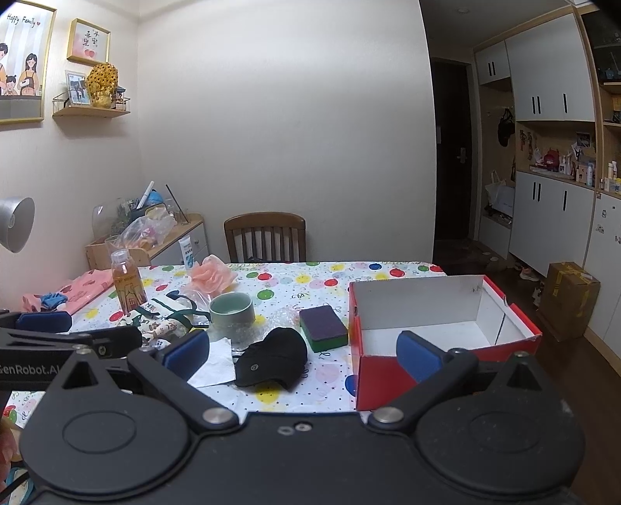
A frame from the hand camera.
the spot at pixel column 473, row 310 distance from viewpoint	51.7 centimetres.
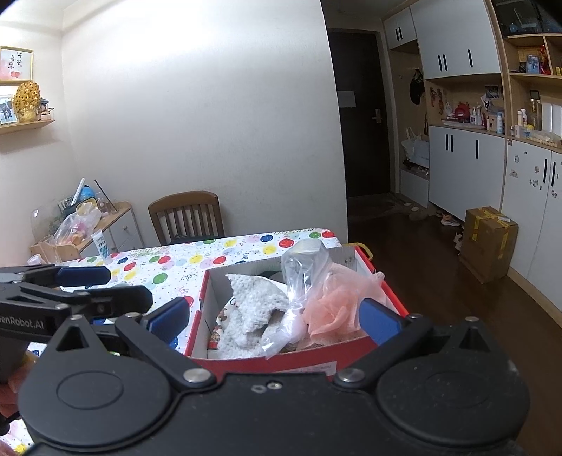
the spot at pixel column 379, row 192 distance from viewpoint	309.7 centimetres.
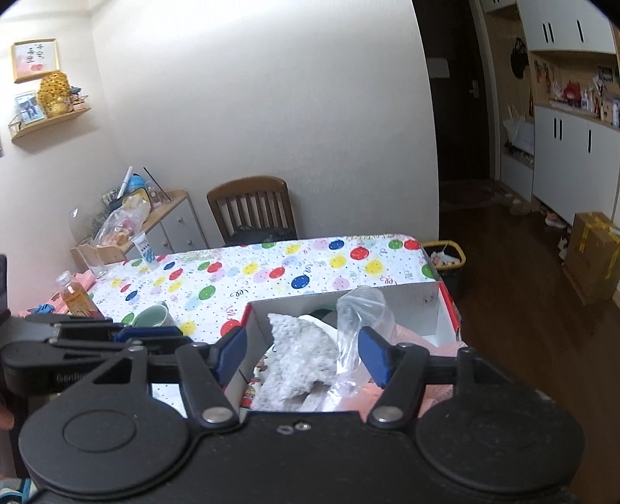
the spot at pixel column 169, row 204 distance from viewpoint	133.1 centimetres.
